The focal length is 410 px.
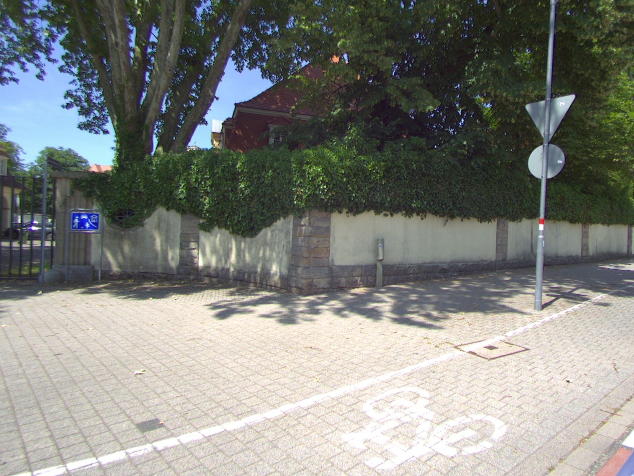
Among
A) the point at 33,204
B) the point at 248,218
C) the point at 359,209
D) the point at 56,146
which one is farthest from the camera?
the point at 56,146

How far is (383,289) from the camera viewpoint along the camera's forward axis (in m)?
8.86

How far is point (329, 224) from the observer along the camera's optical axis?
346 inches

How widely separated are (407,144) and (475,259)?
12.5 ft

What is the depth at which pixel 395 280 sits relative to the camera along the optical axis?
9.72 m

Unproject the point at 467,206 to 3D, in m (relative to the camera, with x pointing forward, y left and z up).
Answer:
(10.67, -4.00, 0.81)

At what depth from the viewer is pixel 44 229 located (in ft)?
34.5

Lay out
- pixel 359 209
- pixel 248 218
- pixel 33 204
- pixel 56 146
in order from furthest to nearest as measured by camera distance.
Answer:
pixel 56 146 > pixel 33 204 > pixel 248 218 > pixel 359 209

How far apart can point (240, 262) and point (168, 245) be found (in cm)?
239

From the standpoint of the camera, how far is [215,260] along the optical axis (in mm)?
10841

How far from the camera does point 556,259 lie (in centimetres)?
1377

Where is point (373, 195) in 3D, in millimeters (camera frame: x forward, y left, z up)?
(9127, -1292, 928)

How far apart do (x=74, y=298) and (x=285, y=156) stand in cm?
512

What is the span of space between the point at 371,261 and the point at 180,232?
5384mm

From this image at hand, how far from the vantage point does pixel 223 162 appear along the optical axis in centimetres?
1026

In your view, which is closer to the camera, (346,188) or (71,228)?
(346,188)

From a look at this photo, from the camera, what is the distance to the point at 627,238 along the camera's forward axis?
18.3 m

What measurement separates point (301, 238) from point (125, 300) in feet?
11.8

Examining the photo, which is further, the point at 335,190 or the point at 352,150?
the point at 352,150

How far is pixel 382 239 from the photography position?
9291mm

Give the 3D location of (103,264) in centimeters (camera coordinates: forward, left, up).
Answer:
(1153, 587, -71)

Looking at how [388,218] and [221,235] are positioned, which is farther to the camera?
[221,235]

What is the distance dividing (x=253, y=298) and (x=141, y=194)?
5.25 metres
